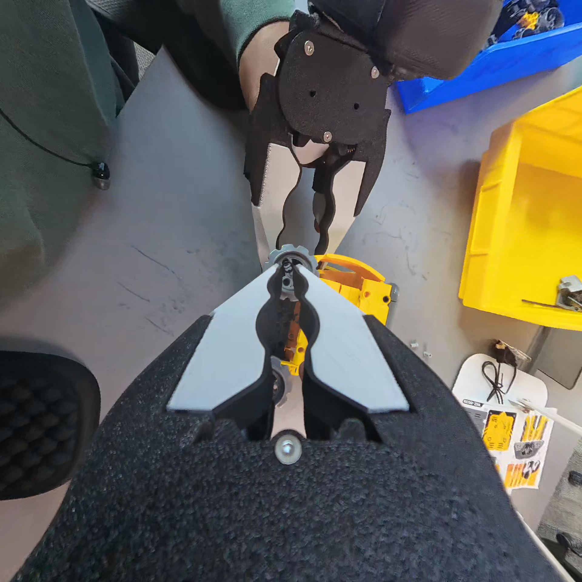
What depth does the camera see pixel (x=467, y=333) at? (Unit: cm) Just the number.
33.0
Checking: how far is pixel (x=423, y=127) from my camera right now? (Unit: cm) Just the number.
29.6
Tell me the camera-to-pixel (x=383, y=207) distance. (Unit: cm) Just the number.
29.2
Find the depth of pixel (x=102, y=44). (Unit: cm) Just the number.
20.4
